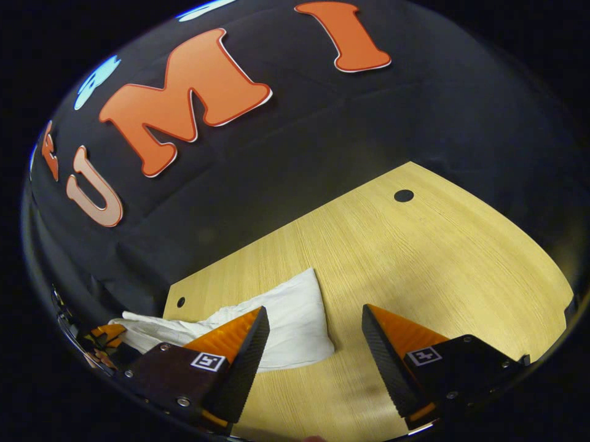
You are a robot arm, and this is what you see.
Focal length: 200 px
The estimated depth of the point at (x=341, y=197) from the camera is 59.4 centimeters.
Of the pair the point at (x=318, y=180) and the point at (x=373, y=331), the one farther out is the point at (x=318, y=180).
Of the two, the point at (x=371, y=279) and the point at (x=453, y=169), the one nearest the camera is the point at (x=371, y=279).
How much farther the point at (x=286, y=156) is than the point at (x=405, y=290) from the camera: 16.3 centimeters.
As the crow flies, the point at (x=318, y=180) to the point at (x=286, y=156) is 12.6 centimeters.
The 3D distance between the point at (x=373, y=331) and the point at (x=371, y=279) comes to 27.7 centimeters.
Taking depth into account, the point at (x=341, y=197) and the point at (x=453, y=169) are 40.6 centimeters apart.
